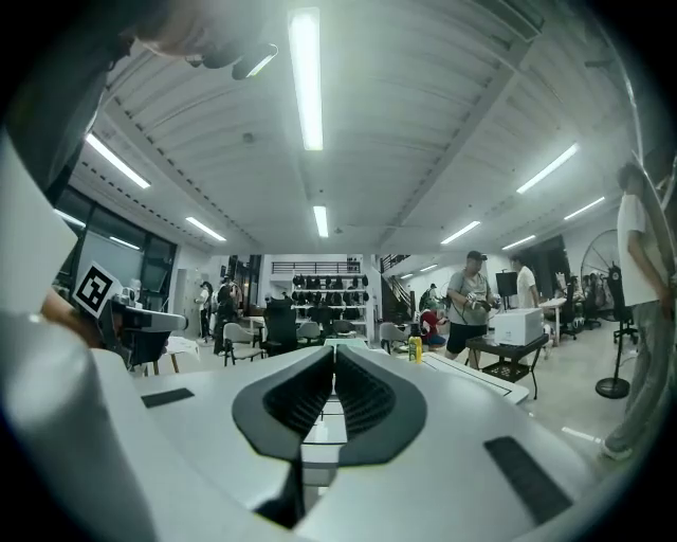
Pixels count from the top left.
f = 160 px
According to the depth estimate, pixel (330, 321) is 3.67 m from the camera.
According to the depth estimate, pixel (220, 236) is 3.29 m from the camera.
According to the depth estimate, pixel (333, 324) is 3.61 m from the camera.
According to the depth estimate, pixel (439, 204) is 2.70 m from the camera.
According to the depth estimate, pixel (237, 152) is 1.60 m from the camera.
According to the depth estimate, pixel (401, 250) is 4.64 m from the camera.
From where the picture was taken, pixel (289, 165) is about 1.95 m away.
